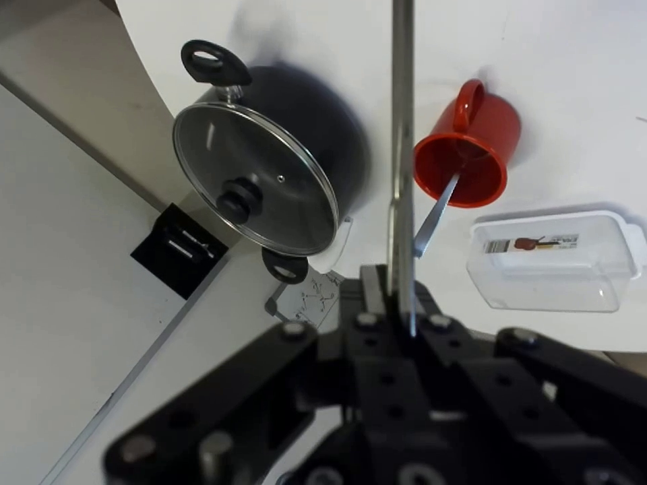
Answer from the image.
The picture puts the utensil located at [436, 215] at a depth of 515 mm.
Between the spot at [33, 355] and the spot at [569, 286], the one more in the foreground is the spot at [569, 286].
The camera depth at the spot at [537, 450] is 83 mm.
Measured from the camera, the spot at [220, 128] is 551 mm away.
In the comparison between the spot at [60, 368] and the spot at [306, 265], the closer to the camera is the spot at [306, 265].
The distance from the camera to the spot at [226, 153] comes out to 576 mm.
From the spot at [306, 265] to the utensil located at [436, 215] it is 252 mm.
